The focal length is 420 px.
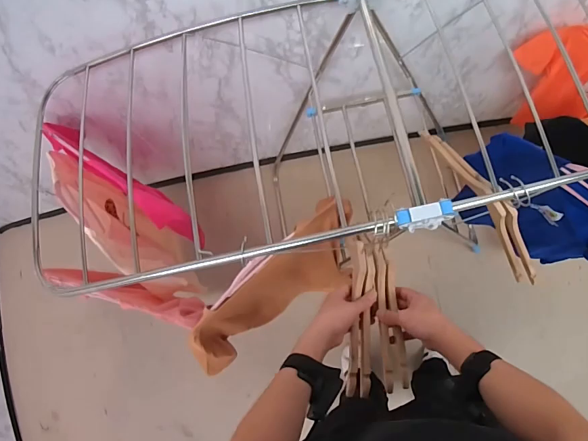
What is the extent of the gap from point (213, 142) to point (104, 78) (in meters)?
0.49

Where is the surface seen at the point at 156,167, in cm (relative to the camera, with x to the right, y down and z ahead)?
(-48.5, -17.8, 139.4)

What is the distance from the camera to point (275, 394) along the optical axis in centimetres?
46.1

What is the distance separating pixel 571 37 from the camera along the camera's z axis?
0.81m

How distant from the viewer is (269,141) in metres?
1.43

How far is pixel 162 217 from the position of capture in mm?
999

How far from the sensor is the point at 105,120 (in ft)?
3.58

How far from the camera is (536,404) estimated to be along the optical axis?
367 mm

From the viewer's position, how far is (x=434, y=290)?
1.40 meters

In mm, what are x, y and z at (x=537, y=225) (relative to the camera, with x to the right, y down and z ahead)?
(646, 17, 981)

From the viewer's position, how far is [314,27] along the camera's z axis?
86.1 cm

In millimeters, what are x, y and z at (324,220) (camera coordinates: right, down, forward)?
(57, 1, 793)

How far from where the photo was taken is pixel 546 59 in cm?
91.6
